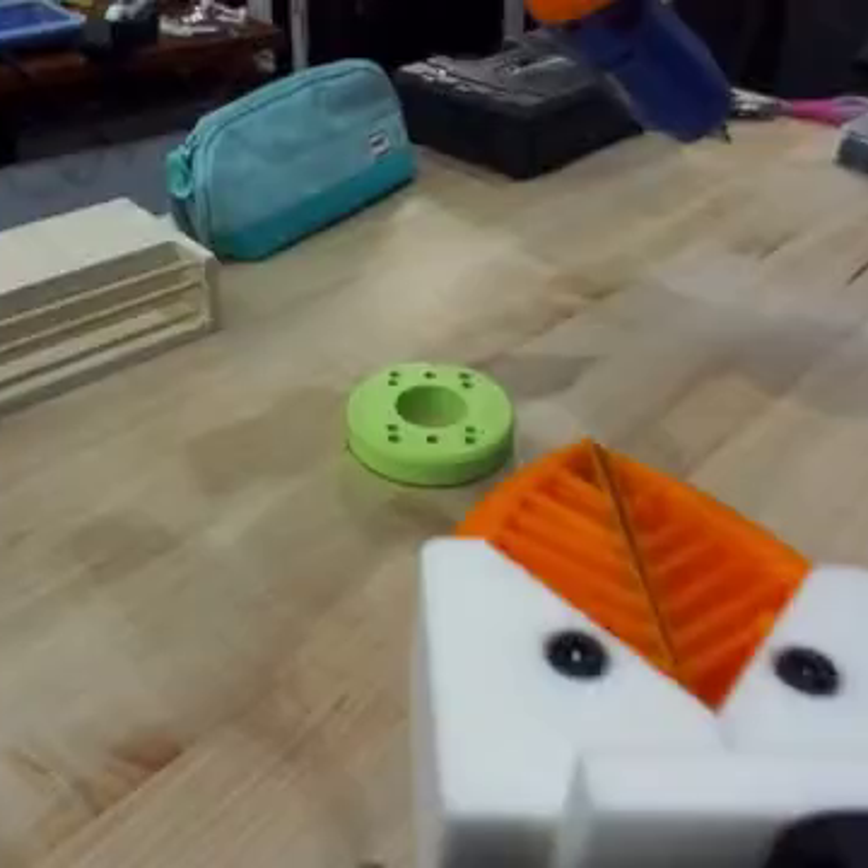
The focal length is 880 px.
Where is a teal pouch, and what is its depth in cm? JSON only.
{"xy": [300, 153], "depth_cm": 64.4}
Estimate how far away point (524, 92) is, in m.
0.749
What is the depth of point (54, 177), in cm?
148.4
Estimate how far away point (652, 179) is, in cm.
76.5
